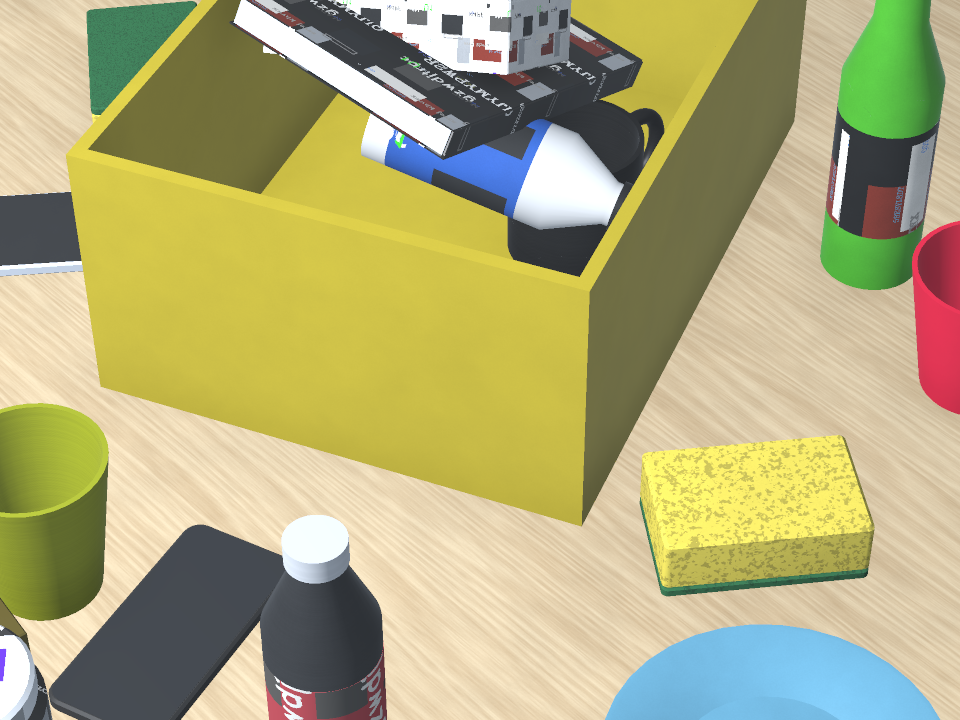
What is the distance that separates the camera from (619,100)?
1613 millimetres

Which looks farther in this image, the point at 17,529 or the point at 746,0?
the point at 746,0

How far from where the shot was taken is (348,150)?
1.574 m

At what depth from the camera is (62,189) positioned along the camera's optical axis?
1550mm

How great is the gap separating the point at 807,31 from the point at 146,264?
0.566 metres

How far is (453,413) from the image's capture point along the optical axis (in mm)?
1309

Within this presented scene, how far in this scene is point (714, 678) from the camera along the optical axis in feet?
4.046

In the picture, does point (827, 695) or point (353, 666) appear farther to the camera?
point (827, 695)

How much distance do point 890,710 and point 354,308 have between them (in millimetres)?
348

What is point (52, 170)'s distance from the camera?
1.564 m

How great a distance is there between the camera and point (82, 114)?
63.35 inches

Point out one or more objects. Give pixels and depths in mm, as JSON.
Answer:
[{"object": "phone", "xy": [171, 631], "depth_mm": 1261}, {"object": "cup", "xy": [60, 536], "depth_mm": 1228}]

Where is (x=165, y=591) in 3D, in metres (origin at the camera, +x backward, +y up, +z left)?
(-1.282, -0.123, 0.167)

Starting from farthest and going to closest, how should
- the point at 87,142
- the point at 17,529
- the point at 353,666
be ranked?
the point at 87,142, the point at 17,529, the point at 353,666

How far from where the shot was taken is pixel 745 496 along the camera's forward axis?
4.227 ft

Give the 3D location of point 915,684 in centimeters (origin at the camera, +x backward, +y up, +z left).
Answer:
(-124.3, -16.7, -22.4)

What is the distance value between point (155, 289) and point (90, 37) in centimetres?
33.2

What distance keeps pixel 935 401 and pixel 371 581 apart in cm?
35.0
